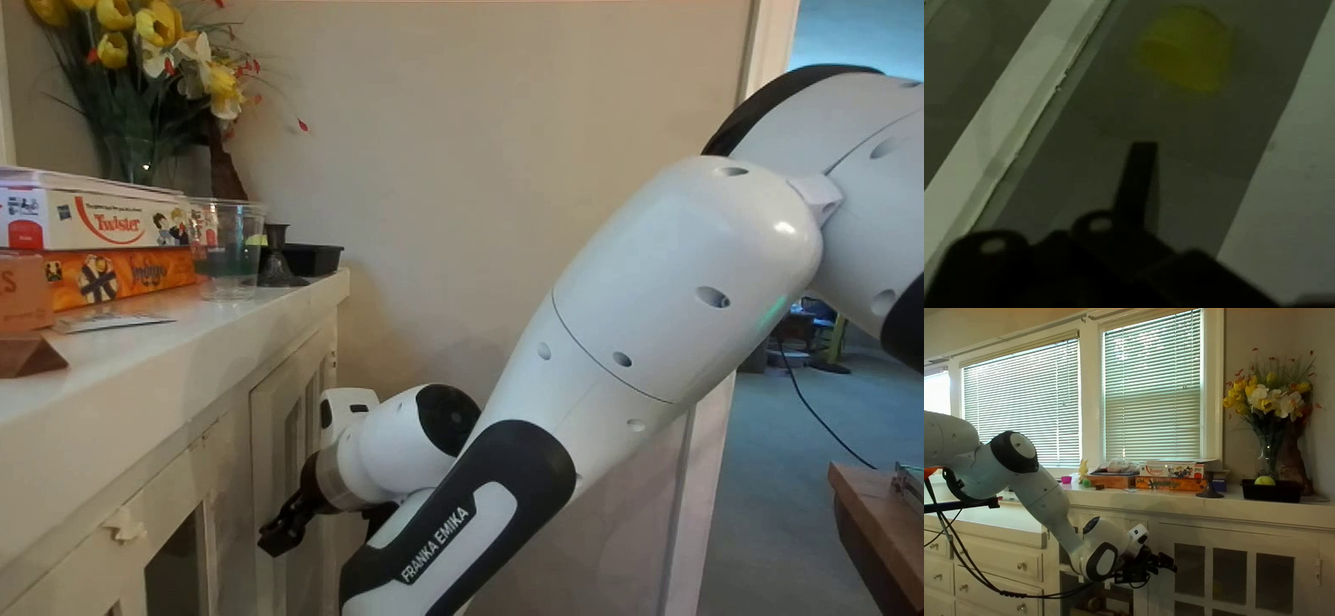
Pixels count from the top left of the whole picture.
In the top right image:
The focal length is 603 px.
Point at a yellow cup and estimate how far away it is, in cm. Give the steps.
Position in the image: (1189, 46)
Endpoints: (1169, 85), (1204, 8)
Size in pixels = √((1204 - 1169)² + (85 - 8)²) = 85 px
Physical size ≈ 3.6 cm
Depth = focal length × physical size / size in pixels = 603 × 3.6 / 85 = 25.5 cm
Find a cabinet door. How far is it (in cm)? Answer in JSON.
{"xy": [1058, 24], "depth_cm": 26.1}
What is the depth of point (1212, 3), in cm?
24.8
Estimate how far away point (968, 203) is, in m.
0.226
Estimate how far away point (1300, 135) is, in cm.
18.3
